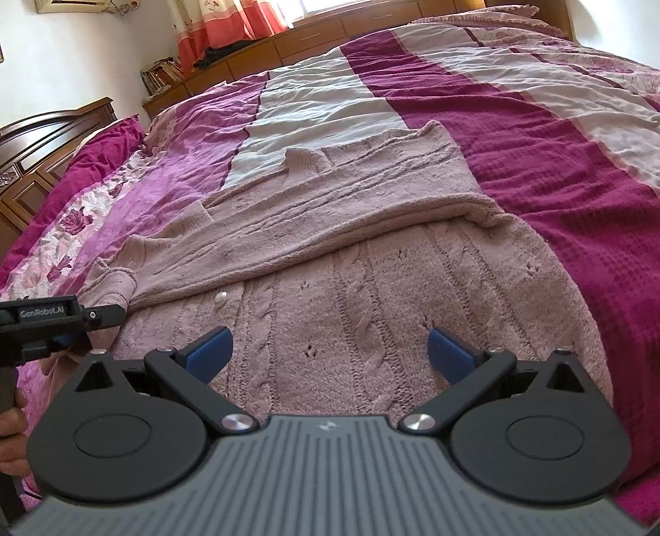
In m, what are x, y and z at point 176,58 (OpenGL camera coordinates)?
(-1.363, 1.771, -2.070)

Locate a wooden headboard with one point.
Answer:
[45,136]

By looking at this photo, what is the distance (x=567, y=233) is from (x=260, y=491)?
0.221 meters

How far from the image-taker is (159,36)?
6.384ft

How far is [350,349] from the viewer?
0.166m

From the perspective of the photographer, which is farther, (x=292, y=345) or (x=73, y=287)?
(x=73, y=287)

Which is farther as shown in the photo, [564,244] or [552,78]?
[552,78]

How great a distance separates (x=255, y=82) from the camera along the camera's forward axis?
1.028 metres

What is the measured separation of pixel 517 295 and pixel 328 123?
0.408 meters

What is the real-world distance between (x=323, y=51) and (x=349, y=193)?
7.392ft

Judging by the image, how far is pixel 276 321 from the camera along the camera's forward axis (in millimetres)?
195

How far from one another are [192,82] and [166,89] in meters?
0.320

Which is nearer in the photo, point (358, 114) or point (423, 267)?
point (423, 267)

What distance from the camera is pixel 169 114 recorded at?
110.3 cm

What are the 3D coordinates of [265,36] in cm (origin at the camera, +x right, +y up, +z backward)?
(-51.6, 177.0, -196.9)

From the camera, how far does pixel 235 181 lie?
1.486 feet

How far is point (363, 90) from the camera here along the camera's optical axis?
57.5cm

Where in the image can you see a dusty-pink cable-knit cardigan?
(371,297)

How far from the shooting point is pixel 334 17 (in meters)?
1.823
